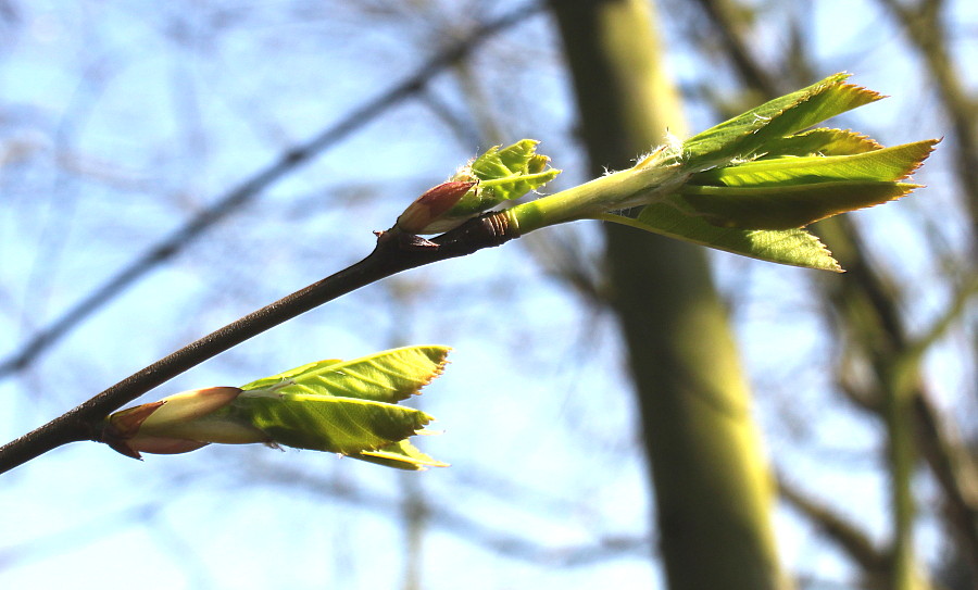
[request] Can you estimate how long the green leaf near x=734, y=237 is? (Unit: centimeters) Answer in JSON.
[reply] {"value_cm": 2}
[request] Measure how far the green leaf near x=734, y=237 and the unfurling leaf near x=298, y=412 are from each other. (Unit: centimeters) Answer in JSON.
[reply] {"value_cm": 4}
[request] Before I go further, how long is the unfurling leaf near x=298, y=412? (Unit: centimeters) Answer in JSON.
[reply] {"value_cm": 3}
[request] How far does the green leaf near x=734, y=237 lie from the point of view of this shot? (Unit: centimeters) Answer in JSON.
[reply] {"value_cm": 11}
